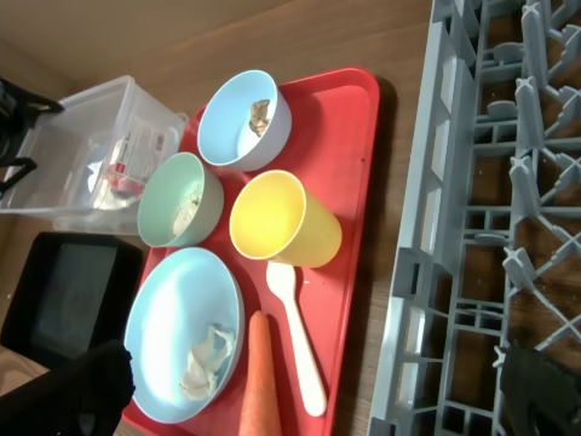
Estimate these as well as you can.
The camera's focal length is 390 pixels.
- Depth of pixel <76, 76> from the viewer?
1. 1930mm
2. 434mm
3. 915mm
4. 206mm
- 3. 915mm
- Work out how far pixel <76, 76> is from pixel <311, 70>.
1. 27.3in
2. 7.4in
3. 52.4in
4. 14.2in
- 1. 27.3in
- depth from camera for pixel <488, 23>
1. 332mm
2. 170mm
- 1. 332mm
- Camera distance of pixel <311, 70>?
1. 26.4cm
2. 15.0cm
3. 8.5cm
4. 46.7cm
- 4. 46.7cm
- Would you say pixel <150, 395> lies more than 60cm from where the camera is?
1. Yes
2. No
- 2. No
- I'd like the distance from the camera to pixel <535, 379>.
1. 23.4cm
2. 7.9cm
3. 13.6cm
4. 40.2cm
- 2. 7.9cm
